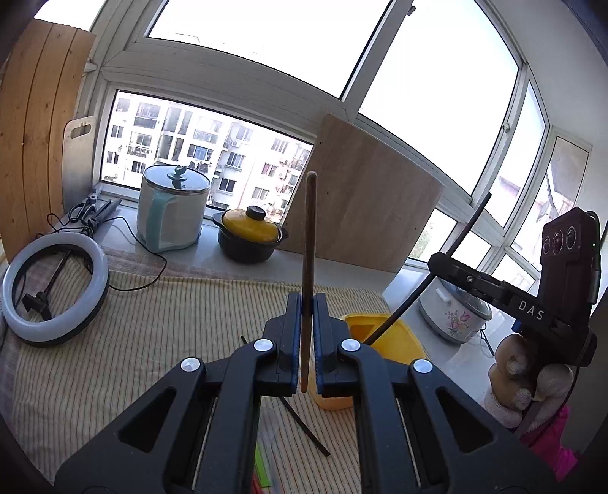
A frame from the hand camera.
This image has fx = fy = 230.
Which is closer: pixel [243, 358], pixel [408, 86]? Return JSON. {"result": "pixel [243, 358]"}
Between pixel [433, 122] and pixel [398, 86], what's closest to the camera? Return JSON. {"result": "pixel [398, 86]"}
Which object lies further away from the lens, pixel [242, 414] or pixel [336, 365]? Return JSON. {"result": "pixel [336, 365]"}
